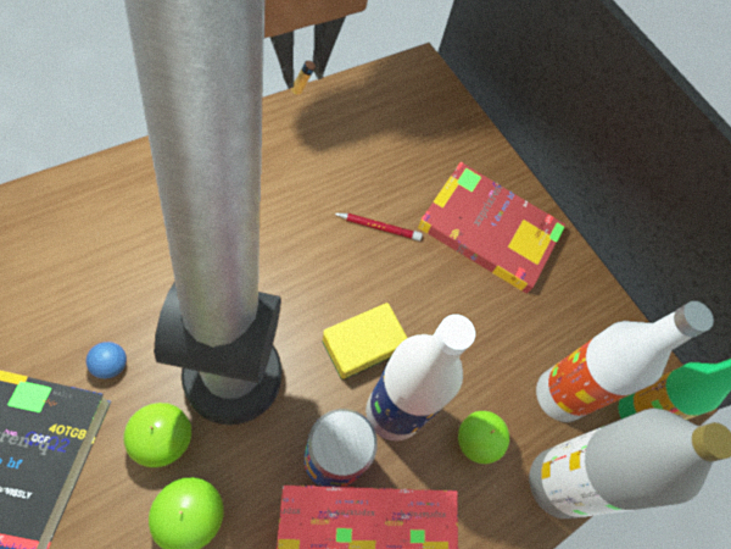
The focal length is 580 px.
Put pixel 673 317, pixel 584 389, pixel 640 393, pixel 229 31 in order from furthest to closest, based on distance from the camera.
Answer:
pixel 640 393
pixel 584 389
pixel 673 317
pixel 229 31

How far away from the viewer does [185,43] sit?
11.48 inches

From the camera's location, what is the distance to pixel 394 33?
2206mm

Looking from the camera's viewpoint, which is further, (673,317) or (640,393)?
(640,393)

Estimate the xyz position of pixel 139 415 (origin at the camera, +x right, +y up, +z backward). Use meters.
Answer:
(-0.246, -0.154, -0.661)

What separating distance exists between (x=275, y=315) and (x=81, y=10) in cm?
192.2

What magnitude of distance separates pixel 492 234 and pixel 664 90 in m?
0.297

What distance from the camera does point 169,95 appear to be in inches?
12.59

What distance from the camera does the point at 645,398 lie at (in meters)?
0.733

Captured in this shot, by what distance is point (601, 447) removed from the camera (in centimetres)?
57.2

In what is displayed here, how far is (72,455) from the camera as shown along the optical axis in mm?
656

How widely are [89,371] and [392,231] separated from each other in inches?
16.88

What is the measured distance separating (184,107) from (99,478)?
0.520 m

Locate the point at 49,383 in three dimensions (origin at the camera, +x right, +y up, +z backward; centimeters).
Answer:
(-35.2, -12.2, -68.5)

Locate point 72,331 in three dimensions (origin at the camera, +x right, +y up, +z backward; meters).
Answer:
(-0.358, -0.070, -0.750)

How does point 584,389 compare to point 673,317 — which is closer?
point 673,317

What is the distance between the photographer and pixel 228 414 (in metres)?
0.695

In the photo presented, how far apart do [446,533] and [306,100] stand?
70.2 centimetres

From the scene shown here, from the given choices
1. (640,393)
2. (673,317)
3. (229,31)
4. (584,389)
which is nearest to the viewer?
(229,31)

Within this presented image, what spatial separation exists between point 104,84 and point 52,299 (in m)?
1.391

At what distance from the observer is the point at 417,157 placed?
0.935 m

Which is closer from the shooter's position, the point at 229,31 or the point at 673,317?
the point at 229,31

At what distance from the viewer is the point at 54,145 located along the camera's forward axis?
180.7 centimetres
